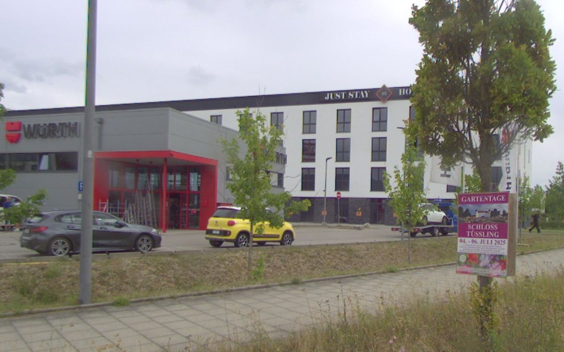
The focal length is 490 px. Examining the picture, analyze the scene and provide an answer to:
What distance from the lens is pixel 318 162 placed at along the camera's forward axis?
5567 centimetres

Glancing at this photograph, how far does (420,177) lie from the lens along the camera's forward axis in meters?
18.7

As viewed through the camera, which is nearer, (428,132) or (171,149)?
(428,132)

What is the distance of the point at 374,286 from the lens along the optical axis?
8.50m

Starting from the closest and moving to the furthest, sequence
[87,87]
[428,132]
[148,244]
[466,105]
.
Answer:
[466,105], [428,132], [87,87], [148,244]

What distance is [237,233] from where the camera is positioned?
18972mm

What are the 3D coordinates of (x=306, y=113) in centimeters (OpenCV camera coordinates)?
(295, -689, 5691)

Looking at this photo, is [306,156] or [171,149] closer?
[171,149]

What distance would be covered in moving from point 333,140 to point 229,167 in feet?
138

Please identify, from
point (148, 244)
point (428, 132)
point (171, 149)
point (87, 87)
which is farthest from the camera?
point (171, 149)

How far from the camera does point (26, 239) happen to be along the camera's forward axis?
1510cm

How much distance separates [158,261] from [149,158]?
14801 mm

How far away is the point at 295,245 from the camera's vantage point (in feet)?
67.9

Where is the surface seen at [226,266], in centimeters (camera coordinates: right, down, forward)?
(-187, 294, 1647)

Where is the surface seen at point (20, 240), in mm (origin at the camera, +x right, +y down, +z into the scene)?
(-7996, 1927, 15599)

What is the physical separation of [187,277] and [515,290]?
34.1 ft

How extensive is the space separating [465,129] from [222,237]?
14.2 metres

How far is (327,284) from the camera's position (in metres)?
8.53

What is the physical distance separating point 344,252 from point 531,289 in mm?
13650

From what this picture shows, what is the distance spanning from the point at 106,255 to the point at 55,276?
2273 mm

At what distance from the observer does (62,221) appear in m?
15.4

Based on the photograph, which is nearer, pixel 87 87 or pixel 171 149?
pixel 87 87

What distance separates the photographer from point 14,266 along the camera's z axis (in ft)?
44.1
